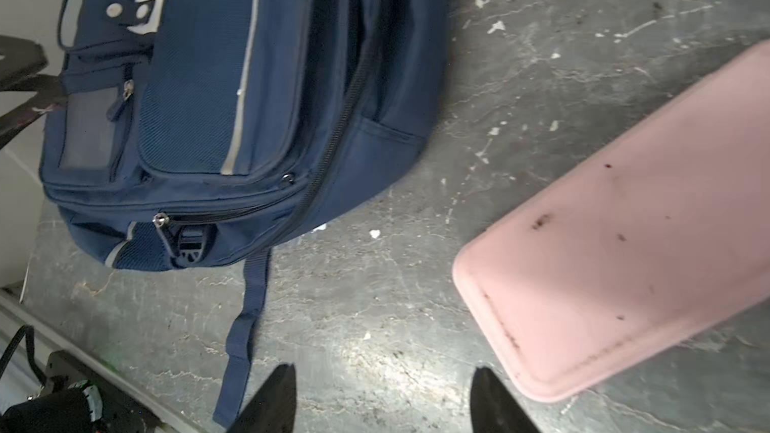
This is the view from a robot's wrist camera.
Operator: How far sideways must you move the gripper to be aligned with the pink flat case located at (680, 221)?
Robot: right by 147 mm
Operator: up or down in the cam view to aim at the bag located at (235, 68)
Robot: up
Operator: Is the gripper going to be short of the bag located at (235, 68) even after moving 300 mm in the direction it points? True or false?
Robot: false
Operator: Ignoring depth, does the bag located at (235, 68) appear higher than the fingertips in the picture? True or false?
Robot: true
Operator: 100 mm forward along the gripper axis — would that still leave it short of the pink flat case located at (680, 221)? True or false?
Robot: false
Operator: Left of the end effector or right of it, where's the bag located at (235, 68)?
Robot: left
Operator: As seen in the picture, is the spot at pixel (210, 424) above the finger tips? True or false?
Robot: false
